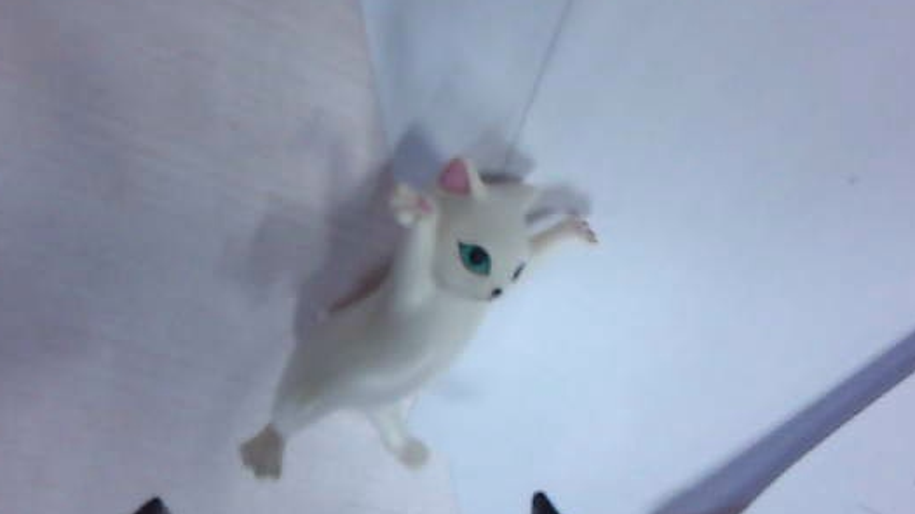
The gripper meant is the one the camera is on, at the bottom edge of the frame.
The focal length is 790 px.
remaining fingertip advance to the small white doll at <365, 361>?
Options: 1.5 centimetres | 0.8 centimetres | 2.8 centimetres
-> 2.8 centimetres
